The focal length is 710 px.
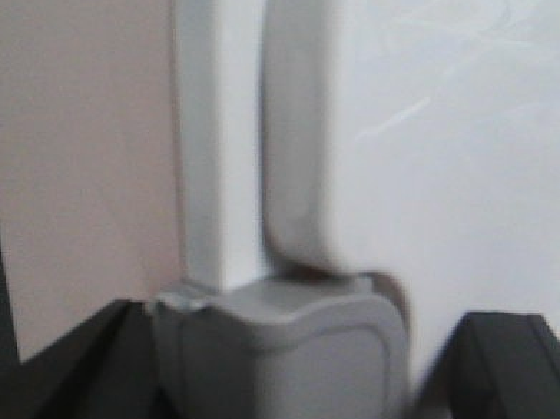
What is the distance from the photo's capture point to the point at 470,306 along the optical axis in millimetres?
117

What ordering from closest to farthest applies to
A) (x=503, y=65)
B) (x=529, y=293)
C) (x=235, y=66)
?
(x=235, y=66), (x=503, y=65), (x=529, y=293)

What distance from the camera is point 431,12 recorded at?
0.088 m

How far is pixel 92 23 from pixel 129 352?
0.137 feet

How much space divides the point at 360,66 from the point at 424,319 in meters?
0.043

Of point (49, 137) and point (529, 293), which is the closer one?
point (49, 137)

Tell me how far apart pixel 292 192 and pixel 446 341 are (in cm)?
4.3

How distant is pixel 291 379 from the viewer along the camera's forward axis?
0.278ft

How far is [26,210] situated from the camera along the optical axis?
0.379ft

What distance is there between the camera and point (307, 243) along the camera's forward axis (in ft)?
0.286

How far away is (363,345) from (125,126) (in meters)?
0.042

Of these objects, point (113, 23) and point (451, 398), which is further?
point (451, 398)

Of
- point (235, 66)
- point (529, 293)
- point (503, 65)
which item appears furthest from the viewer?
point (529, 293)

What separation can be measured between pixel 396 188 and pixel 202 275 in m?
0.028

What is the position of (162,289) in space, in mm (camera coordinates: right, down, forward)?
(-16, 11, 96)

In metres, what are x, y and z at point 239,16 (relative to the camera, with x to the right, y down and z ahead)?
(-0.004, -0.021, 0.078)

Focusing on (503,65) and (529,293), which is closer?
(503,65)

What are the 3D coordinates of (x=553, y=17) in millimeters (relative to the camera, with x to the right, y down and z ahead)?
(43, -30, 109)

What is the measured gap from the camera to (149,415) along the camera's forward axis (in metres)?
0.087

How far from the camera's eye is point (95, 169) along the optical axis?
9.8 centimetres

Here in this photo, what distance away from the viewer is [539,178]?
4.84 inches

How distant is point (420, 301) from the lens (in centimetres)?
10.4
